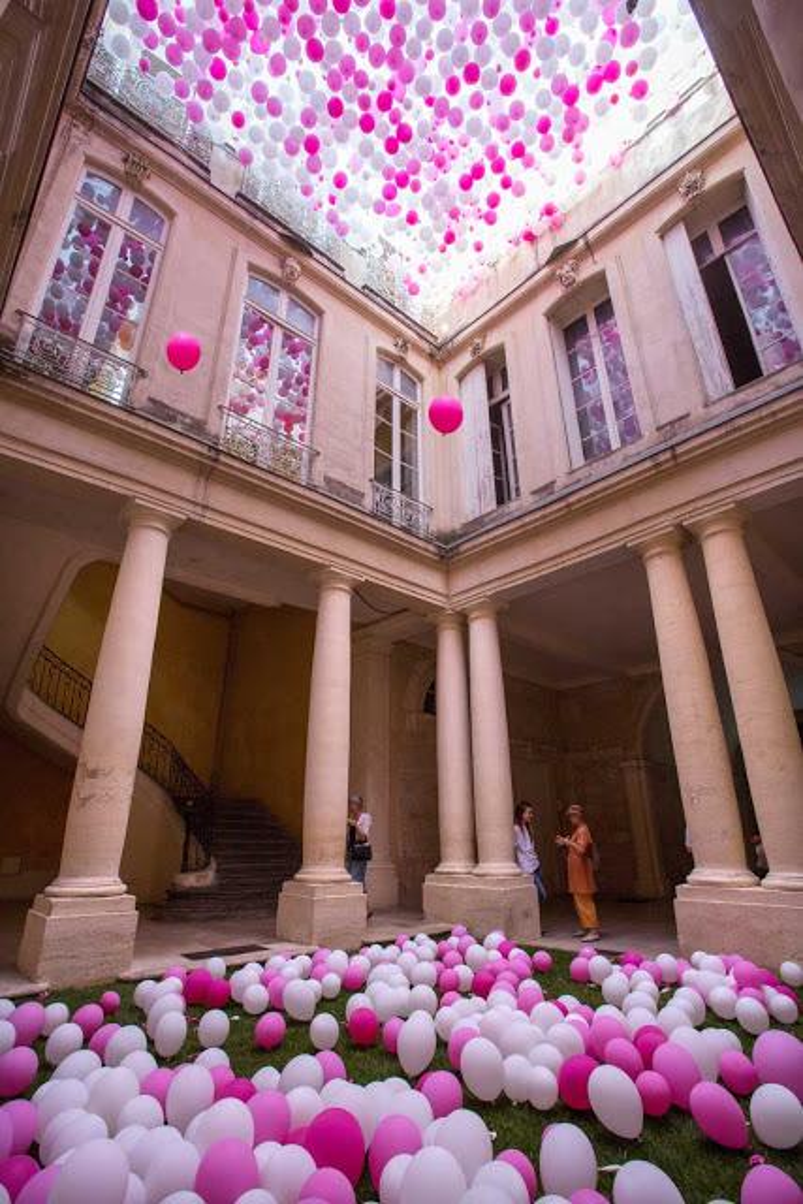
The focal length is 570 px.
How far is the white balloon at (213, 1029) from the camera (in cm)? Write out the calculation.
Edge pixels: (214, 1009), (214, 1048)
Physical span ≈ 22.1 cm
Span in the image = 1048 − 1009 = 39 px
Distance = focal length × physical span / span in the image = 570 × 22.1 / 39 = 323.0 cm
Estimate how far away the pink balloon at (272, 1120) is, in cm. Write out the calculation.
Edge pixels: (269, 1090), (269, 1141)
Physical span ≈ 18.8 cm
Span in the image = 1141 − 1090 = 51 px
Distance = focal length × physical span / span in the image = 570 × 18.8 / 51 = 210.1 cm
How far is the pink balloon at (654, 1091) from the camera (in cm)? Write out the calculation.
Edge pixels: (647, 1069), (661, 1117)
Physical span ≈ 21.9 cm
Span in the image = √((661 − 647)² + (1117 − 1069)²) = 50 px
Distance = focal length × physical span / span in the image = 570 × 21.9 / 50 = 249.7 cm
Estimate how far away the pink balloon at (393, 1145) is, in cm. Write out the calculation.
Edge pixels: (368, 1171), (418, 1127)
Physical span ≈ 23.2 cm
Span in the image = √((418 − 368)² + (1171 − 1127)²) = 67 px
Distance = focal length × physical span / span in the image = 570 × 23.2 / 67 = 197.4 cm
